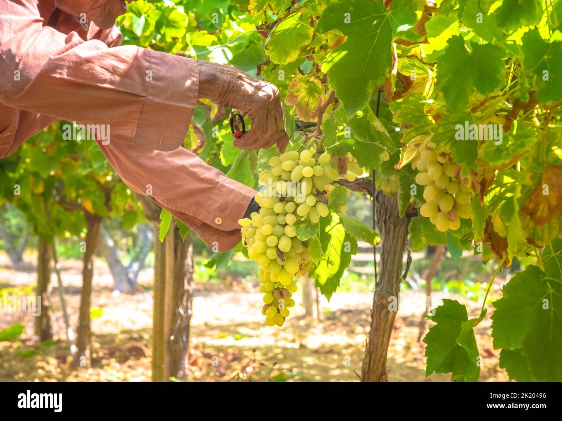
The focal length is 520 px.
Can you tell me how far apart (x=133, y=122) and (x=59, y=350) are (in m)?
6.39

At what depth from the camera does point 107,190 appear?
5945mm

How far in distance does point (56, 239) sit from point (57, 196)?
1123cm

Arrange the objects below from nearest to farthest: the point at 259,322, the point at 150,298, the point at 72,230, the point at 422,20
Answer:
1. the point at 422,20
2. the point at 72,230
3. the point at 259,322
4. the point at 150,298

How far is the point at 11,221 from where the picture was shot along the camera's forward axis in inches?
795

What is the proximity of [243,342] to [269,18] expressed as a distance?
478cm

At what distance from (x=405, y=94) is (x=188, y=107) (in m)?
0.48

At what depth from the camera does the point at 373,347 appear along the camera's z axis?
1944 millimetres

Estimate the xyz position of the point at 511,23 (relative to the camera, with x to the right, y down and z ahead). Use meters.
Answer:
(0.37, -0.30, 0.85)

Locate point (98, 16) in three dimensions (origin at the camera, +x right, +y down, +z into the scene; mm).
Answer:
(-521, -555, 1492)

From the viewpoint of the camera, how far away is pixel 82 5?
1.47 meters

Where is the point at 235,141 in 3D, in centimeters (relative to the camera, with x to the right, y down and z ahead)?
(-11, -16, 124)

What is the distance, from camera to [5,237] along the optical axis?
2096cm

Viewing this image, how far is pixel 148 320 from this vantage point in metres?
8.57

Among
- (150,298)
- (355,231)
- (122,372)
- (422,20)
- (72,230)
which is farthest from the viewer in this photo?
(150,298)

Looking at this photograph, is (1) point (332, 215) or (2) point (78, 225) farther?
(2) point (78, 225)

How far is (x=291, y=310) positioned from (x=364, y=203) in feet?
24.4

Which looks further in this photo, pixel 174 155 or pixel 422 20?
pixel 174 155

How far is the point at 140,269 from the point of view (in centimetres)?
1307

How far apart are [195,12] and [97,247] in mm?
10834

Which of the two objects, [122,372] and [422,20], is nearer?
[422,20]

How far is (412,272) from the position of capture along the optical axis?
8.53 metres

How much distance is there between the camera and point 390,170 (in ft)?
4.90
